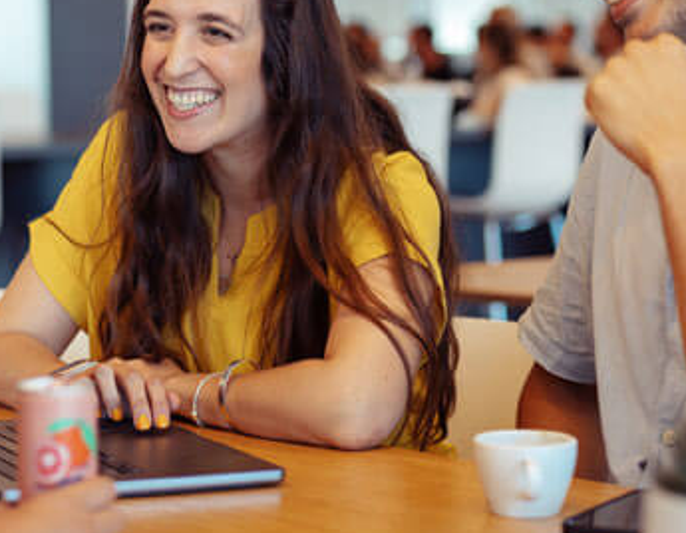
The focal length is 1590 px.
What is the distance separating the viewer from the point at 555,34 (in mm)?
11520

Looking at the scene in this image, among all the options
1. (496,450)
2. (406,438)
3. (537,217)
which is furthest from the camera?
(537,217)

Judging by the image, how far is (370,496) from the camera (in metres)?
1.40

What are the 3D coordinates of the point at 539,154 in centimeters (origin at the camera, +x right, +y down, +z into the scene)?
(74, -42, 605)

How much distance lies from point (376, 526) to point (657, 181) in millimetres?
434

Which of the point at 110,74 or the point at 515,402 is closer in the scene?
the point at 515,402

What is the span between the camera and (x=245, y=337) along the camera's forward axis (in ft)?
6.46

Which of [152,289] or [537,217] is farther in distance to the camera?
[537,217]

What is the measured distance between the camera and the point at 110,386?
5.48 feet

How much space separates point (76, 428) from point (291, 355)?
74 centimetres

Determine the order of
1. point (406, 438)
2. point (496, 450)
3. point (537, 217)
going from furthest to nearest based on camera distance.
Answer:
point (537, 217) → point (406, 438) → point (496, 450)

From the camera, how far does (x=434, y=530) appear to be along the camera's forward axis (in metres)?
1.29

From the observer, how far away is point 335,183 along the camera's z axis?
6.31 feet

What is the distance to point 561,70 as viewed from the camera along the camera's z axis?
10074 mm

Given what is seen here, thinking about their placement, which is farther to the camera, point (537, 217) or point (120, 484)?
point (537, 217)

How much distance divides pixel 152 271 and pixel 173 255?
36mm

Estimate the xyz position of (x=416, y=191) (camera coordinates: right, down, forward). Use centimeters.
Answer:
(9, -9, 194)

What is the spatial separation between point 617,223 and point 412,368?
285mm

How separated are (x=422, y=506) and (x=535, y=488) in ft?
0.37

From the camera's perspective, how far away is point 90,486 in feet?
3.72

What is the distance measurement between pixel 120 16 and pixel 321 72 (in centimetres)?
544

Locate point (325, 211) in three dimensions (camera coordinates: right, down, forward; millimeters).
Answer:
(-22, -65, 1901)

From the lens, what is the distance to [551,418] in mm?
1909
